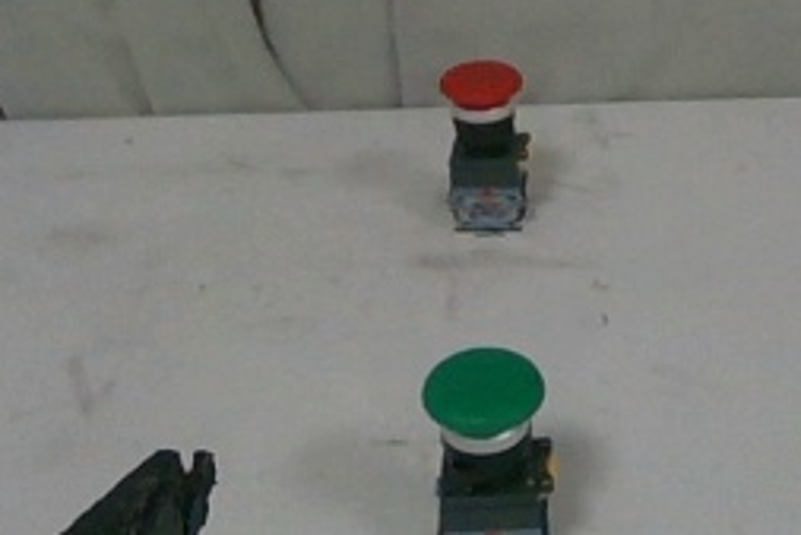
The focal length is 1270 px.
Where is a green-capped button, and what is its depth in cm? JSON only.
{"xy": [479, 394], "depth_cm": 39.0}
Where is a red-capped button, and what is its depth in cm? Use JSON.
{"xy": [479, 87], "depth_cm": 57.1}
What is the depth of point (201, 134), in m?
0.690
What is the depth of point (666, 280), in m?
0.563
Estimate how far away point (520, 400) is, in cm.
38.7
